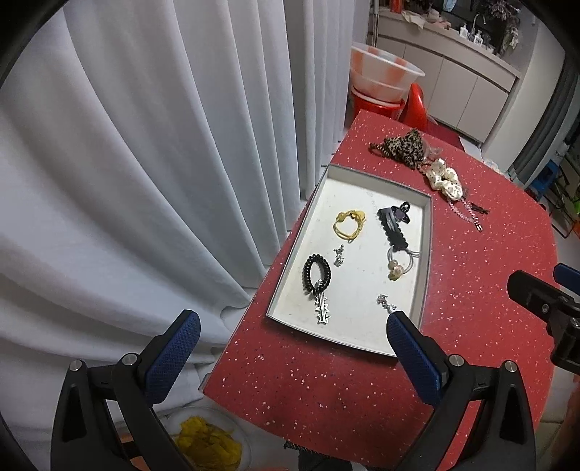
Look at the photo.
Prompt: The spot at pixel x=235, y=318 or the spot at pixel x=353, y=142: which one is farther away from the camera?
Response: The spot at pixel x=235, y=318

Prompt: I need to know: is the spot at pixel x=274, y=311 nearer the camera than the spot at pixel x=189, y=278 is?
Response: Yes

Prompt: ok so the spot at pixel x=161, y=291 and the spot at pixel x=215, y=134, which one is further away from the camera in this shot
Response: The spot at pixel x=161, y=291

Prompt: Estimate depth: the spot at pixel x=307, y=212.
Response: Roughly 347 millimetres

Prompt: Estimate how far the spot at pixel x=235, y=318 lies from the spot at pixel x=274, y=311 in the physical scene.
Response: Roughly 574 millimetres

Prompt: How far apart, point to point, are the spot at pixel x=353, y=142 and the spot at pixel x=215, y=134?
Response: Roughly 309 millimetres

Prompt: For the log: distance between the spot at pixel x=307, y=212 and the spot at pixel x=161, y=291?
Response: Roughly 355 millimetres

